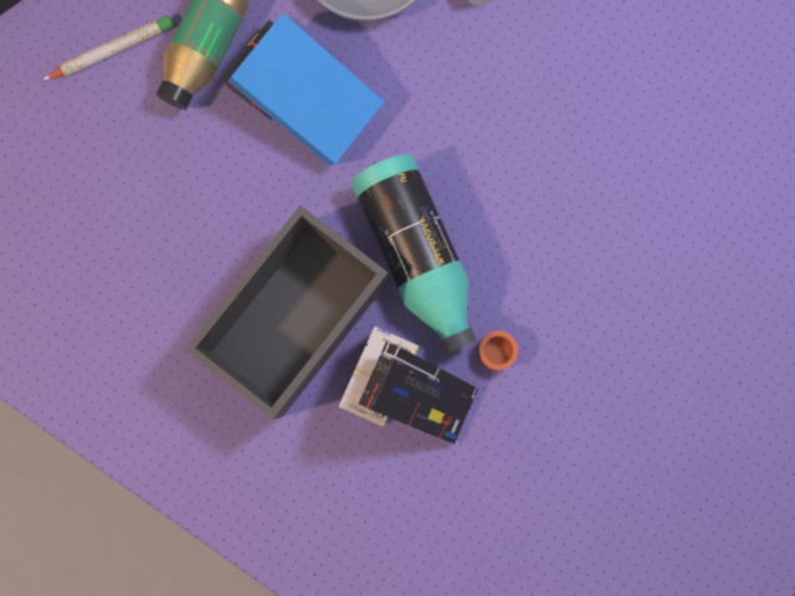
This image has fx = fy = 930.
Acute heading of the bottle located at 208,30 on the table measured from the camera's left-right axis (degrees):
65°
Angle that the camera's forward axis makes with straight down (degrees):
6°
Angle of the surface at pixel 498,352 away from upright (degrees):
90°
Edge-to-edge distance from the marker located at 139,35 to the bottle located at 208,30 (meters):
0.016 meters
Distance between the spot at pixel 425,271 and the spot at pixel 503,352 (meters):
0.113 meters
